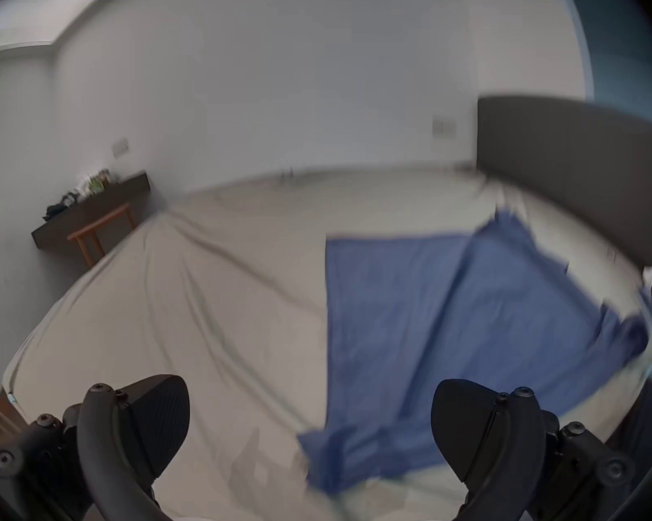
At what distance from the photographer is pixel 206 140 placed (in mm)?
1198

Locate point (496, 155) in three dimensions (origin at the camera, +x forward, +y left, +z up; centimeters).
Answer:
(106.0, -101.6, 62.2)

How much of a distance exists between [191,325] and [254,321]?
119mm

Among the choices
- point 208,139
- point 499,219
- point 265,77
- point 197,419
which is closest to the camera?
point 197,419

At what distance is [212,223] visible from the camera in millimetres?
764

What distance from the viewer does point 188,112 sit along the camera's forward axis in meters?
1.09

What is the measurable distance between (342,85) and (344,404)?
1.45m

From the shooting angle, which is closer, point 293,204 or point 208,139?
point 293,204

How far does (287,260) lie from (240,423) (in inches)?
13.81

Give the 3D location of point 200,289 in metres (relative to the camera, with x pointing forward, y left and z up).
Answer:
(0.439, 0.263, -0.060)

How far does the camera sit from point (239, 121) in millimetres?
1164

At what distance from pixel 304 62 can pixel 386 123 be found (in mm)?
598

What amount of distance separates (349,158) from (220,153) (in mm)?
800

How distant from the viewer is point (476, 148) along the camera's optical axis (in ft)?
4.14

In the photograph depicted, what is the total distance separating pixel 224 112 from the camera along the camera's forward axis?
111.9 cm

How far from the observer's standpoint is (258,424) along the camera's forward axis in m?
0.22

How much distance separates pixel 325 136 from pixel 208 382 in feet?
4.41

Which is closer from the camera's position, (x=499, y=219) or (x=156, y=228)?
(x=499, y=219)

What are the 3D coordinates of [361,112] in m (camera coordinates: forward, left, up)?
(1.180, -0.215, 0.864)

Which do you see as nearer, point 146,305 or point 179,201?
point 146,305

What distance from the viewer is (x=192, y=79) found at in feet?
3.19

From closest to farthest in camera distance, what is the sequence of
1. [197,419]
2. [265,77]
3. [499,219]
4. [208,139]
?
[197,419]
[499,219]
[265,77]
[208,139]

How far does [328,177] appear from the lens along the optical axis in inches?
45.83
